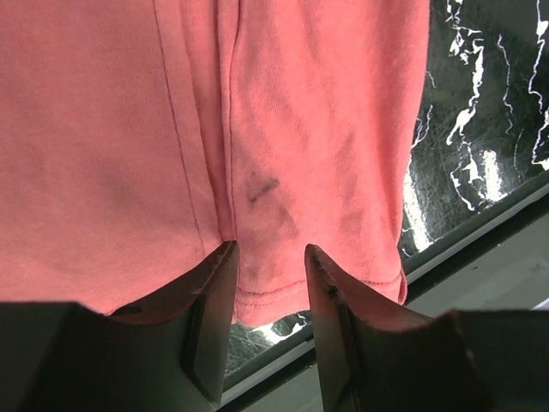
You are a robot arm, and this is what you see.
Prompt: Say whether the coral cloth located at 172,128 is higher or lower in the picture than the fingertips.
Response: Higher.

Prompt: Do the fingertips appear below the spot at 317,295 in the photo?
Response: No.

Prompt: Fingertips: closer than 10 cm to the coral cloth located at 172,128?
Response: Yes.

